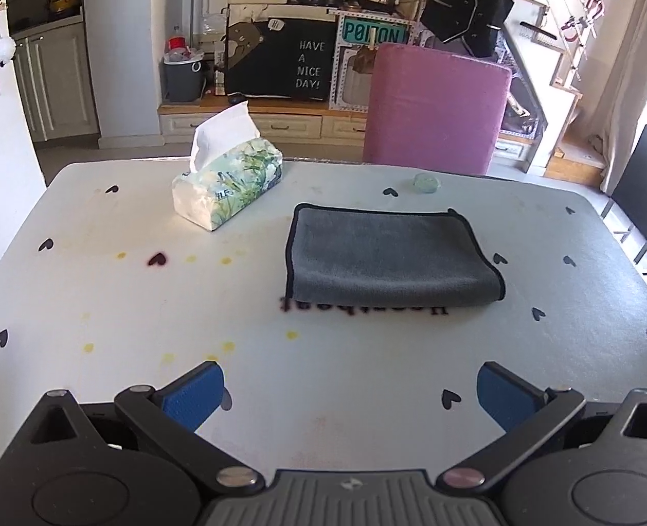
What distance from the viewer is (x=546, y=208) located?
0.70 metres

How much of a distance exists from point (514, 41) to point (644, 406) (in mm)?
2324

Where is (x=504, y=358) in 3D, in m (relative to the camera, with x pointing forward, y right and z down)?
(0.439, 0.229, 0.121)

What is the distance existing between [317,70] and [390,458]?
2.06 meters

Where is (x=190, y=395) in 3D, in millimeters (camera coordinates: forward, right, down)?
(114, -44, 42)

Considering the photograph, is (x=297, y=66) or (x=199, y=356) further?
(x=297, y=66)

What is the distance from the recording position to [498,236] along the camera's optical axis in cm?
61.5

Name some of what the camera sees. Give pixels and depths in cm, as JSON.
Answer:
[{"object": "small pale green disc", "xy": [425, 181], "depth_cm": 68.6}, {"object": "tissue box", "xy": [227, 187], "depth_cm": 53.5}, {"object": "white counter", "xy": [93, 302], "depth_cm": 44.2}, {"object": "grey towel", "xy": [387, 254], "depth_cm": 53.4}]

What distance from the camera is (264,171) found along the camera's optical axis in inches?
23.16

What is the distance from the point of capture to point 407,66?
1670 mm

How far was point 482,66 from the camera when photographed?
168.8 cm

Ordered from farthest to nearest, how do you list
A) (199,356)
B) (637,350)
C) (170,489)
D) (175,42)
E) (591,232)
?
(175,42), (591,232), (637,350), (199,356), (170,489)

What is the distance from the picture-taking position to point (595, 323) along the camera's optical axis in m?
0.49

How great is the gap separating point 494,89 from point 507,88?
9.2cm

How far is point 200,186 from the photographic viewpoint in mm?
513

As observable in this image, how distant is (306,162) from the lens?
0.71 meters

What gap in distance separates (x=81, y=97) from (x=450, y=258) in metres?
2.39

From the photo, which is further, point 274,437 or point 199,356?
point 199,356
